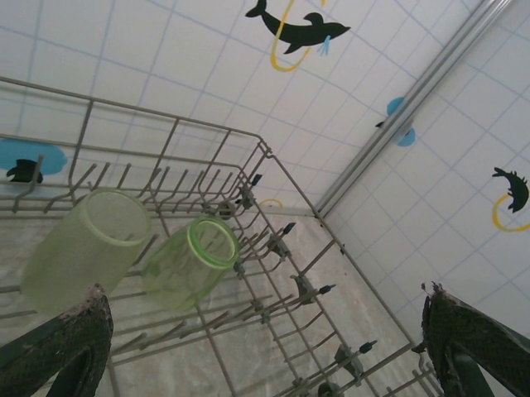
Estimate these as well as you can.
[request] What's the minimum gripper opening that fits around the pale green tumbler near [91, 248], in inches? No need to be exact. Write numbers in words.
[reply] Three inches
[request] Need to know how long the pale green tumbler near [91, 248] is before moving on. (Unit: inches) No need to be exact. Write numbers in words.
[reply] Five inches
[request] closer one? the pale green tumbler near [91, 248] / the dish rack near [221, 198]
[reply] The pale green tumbler
